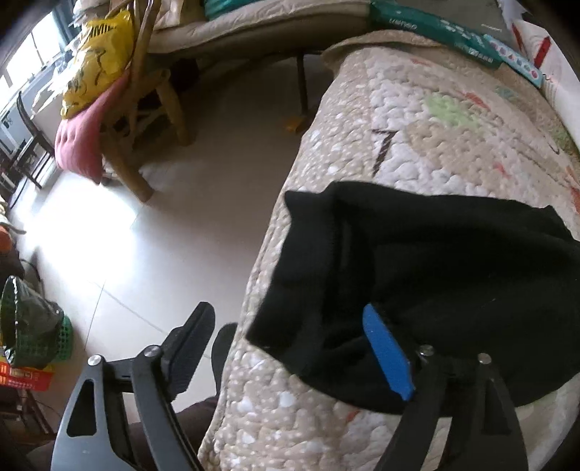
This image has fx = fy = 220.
Q: From the camera's viewpoint, is the quilt at [416, 120] closer in than the wooden chair at [152, 108]? Reply YES or NO.
A: YES
Q: distance from camera to the floor at [174, 232]? Give it in inches. No need to be exact.
A: 21 inches
Q: Give me the depth of the spot at [251, 101]. Give it in inches. No need to be exact.
A: 29 inches
Q: Is the spot at [375, 292] less than 10 inches out from the lens? Reply YES or NO.
A: YES
Q: how about the spot at [142, 146], is it farther than 42 inches from the camera
Reply YES or NO.
A: NO
Q: From the spot at [159, 369], how far is the floor at [174, 232]? Give it in inches. No need to be exact.
A: 21 inches
